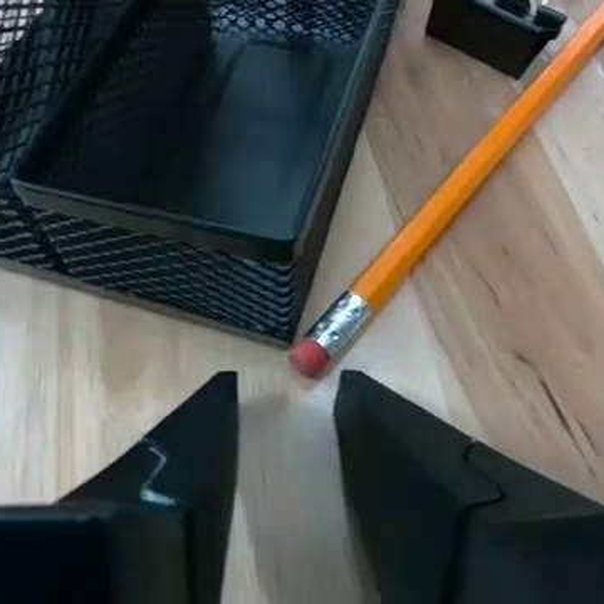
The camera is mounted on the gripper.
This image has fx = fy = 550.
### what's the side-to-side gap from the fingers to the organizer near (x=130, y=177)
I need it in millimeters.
38 millimeters left

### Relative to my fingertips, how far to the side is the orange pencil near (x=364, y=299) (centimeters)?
1.1 centimeters right

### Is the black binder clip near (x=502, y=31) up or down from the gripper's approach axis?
up

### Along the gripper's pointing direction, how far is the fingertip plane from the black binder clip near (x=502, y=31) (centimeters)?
4.8 centimeters

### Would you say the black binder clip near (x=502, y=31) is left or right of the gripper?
right

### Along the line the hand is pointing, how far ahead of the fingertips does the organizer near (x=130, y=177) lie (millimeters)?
30 millimeters

